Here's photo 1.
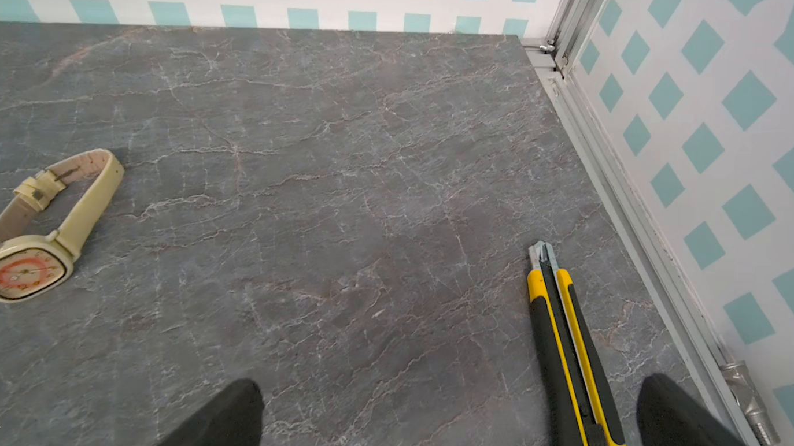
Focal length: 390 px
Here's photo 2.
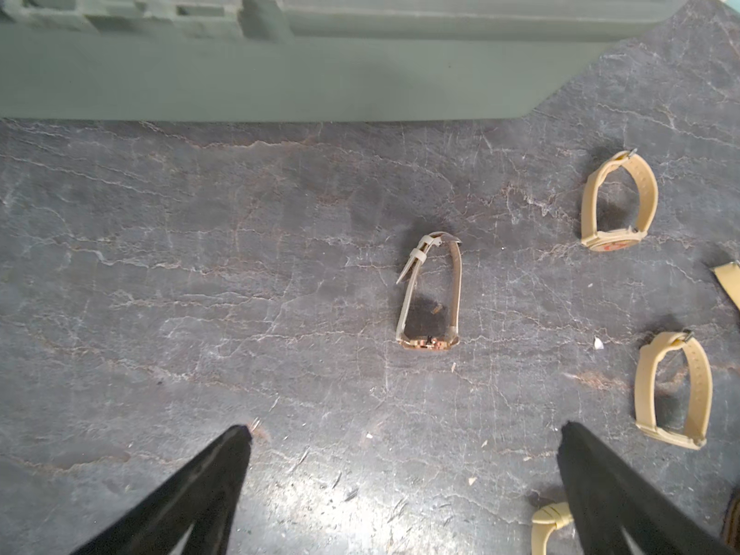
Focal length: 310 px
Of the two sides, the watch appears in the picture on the right.
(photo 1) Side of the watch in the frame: left.
